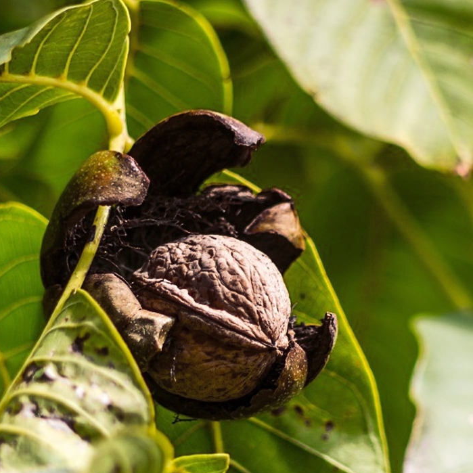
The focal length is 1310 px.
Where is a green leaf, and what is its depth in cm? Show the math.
Pixel: (68, 394)
Edges: (5, 467), (118, 333)
Span in pixels = √((118 - 5)² + (467 - 333)²) = 175 px
Actual span ≈ 3.3 cm
Depth = focal length · actual span / span in pixels = 1310 · 3.3 / 175 = 24.7 cm
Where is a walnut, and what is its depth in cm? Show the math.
Pixel: (193, 268)
Edges: (122, 154), (274, 409)
Span in pixels = √((274 - 122)² + (409 - 154)²) = 297 px
Actual span ≈ 6.2 cm
Depth = focal length · actual span / span in pixels = 1310 · 6.2 / 297 = 27.3 cm
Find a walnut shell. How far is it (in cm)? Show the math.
Pixel: (215, 314)
Edges: (199, 235), (233, 398)
Span in pixels = √((233 - 199)² + (398 - 235)²) = 167 px
Actual span ≈ 3.4 cm
Depth = focal length · actual span / span in pixels = 1310 · 3.4 / 167 = 26.7 cm
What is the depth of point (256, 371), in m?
0.27
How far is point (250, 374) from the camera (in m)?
0.27
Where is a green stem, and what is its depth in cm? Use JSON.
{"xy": [51, 320], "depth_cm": 26.3}
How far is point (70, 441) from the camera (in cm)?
24.1
